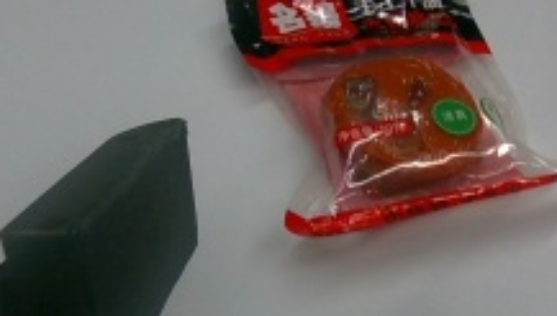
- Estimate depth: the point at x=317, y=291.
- About 7.1 inches.
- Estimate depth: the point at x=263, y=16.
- About 9.7 inches.
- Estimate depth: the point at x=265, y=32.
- About 9.6 inches.
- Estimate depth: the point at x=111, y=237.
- About 3.0 inches.
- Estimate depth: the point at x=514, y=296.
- About 7.0 inches.
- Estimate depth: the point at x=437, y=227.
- About 7.7 inches.
